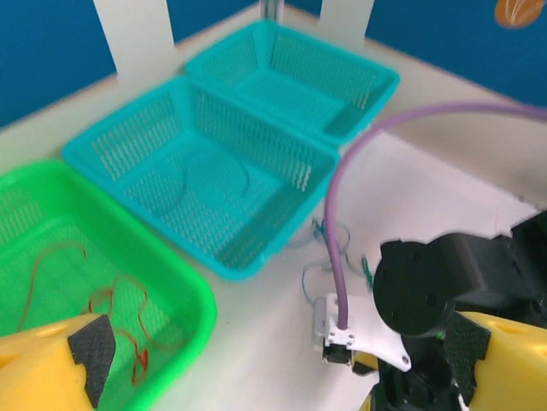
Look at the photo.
<question>Identify whichever of the point at column 102, row 61 and the point at column 198, row 382 lies farther from the camera.</question>
<answer>the point at column 102, row 61</answer>
<question>Identify whichever of the point at column 28, row 115 and the point at column 132, row 361 lies farther from the camera.</question>
<answer>the point at column 28, row 115</answer>
<question>Identify whichever of the point at column 176, row 275 and the point at column 432, row 350 lies farther from the camera.</question>
<answer>the point at column 176, row 275</answer>
<question>How far is the point at column 198, row 382 from the point at column 176, row 275?</question>
<answer>about 13.7 centimetres</answer>
<question>What's the length of the vector from the point at column 102, row 61 to the point at column 12, row 312?</question>
<answer>about 38.5 centimetres</answer>
<question>What's the straight distance from the point at column 132, row 361 over to the point at column 28, row 115?</question>
<answer>about 37.6 centimetres</answer>
<question>depth of the point at column 12, row 312</question>
<answer>about 43.8 centimetres</answer>
